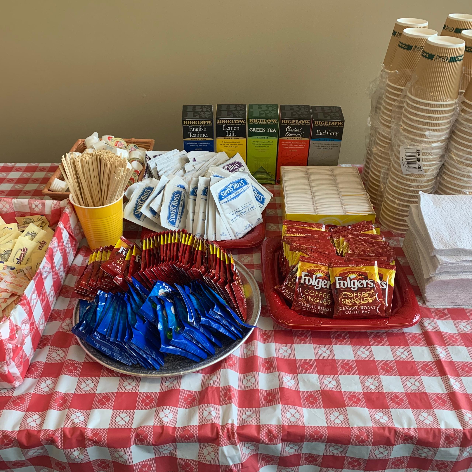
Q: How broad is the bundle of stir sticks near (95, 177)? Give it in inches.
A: approximately 4.6 in
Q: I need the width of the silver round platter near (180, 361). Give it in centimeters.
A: approximately 24.9 cm
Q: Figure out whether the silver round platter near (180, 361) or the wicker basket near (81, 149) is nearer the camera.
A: the silver round platter
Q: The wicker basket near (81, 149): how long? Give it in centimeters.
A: approximately 26.9 cm
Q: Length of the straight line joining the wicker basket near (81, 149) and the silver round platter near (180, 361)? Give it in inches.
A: approximately 23.6 in
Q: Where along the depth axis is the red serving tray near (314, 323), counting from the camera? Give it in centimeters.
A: approximately 92.5 cm
